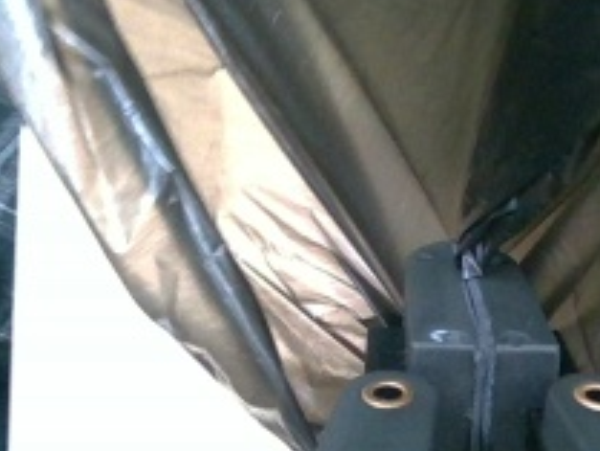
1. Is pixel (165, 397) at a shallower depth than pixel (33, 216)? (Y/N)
Y
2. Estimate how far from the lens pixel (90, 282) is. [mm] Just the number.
179
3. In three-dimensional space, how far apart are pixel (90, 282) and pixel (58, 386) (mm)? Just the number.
28
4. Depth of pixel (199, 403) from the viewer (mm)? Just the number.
152
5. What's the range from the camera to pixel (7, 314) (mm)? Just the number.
273
